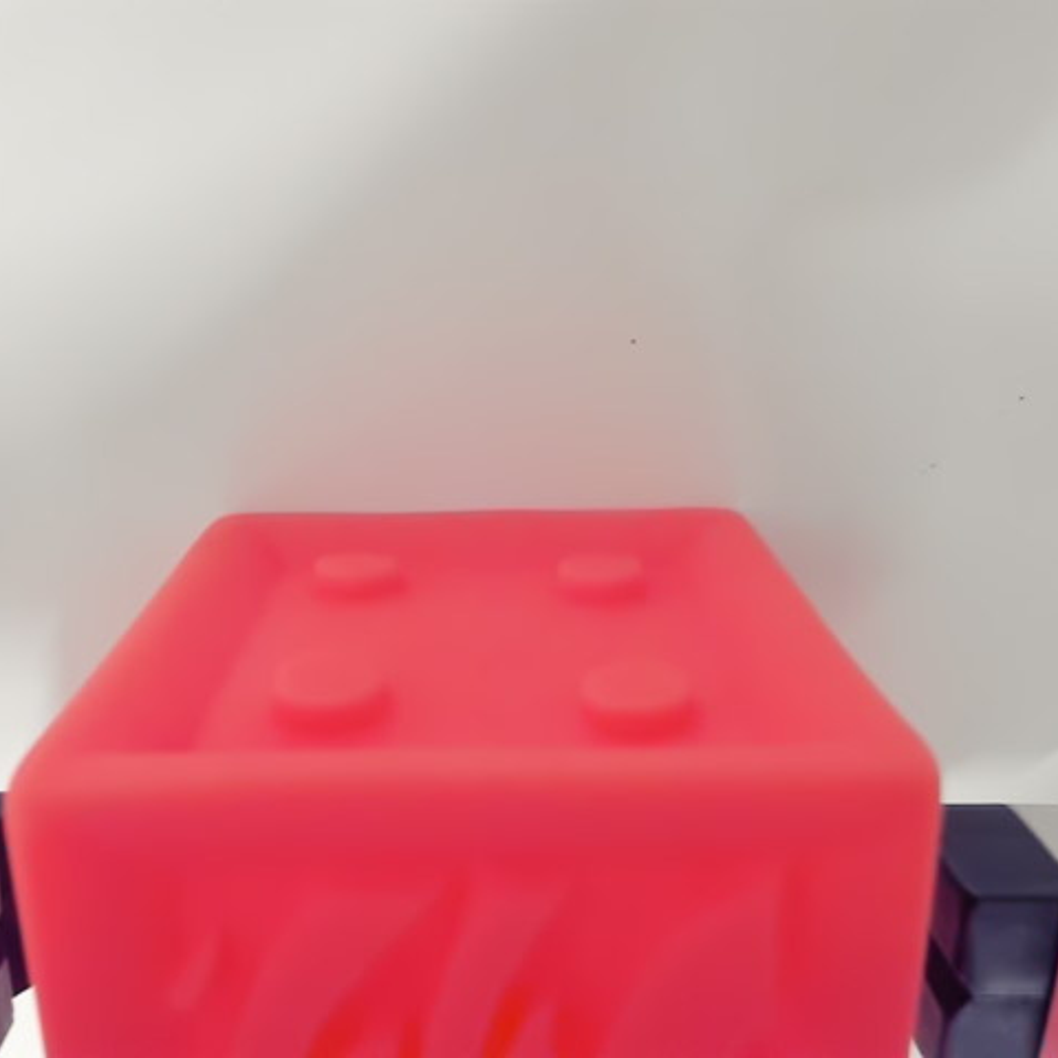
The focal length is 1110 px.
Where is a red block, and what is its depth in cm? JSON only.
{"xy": [408, 783], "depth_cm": 6.6}
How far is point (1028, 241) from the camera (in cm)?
10.4
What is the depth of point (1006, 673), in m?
0.118
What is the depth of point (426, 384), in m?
0.108
